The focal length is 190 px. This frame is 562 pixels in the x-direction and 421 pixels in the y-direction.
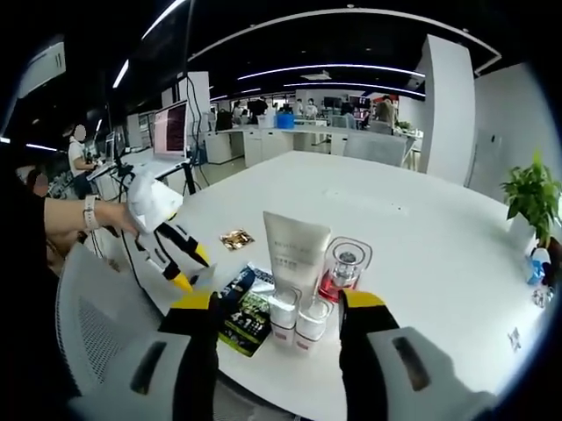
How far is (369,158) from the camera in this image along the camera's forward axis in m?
1.077

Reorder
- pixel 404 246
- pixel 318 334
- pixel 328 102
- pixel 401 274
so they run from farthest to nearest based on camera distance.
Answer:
1. pixel 328 102
2. pixel 404 246
3. pixel 401 274
4. pixel 318 334

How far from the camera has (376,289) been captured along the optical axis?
272 mm

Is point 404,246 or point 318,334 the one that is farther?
point 404,246

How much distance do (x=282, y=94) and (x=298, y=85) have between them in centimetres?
59.1

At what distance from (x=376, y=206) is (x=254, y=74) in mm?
5615

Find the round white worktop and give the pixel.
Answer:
(439,263)

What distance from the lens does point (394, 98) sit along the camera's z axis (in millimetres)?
3801

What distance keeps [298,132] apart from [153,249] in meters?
2.614

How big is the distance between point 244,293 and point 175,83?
616 millimetres

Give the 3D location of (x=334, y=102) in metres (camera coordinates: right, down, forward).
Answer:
(1.560, -3.092, 4.450)

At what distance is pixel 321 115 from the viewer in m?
4.491

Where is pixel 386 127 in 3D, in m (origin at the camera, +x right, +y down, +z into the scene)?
(2.060, -1.594, 2.851)

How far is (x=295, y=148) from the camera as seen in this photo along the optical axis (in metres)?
3.013

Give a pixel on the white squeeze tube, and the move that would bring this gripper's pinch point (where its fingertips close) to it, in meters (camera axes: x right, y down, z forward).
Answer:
(292, 263), offset (0.001, -0.008, 0.034)

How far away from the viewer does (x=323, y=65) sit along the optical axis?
11.693ft

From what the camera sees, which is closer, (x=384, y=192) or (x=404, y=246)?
(x=404, y=246)

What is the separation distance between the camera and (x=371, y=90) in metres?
4.162

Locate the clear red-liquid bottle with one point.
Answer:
(338, 272)

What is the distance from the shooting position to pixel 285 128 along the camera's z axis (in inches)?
107.14
